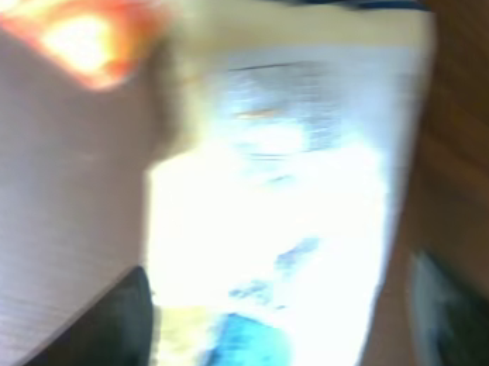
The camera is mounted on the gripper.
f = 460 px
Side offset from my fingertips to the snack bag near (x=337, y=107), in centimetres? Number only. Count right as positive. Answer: 2.2
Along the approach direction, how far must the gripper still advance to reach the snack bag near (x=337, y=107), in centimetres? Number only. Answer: 6.5
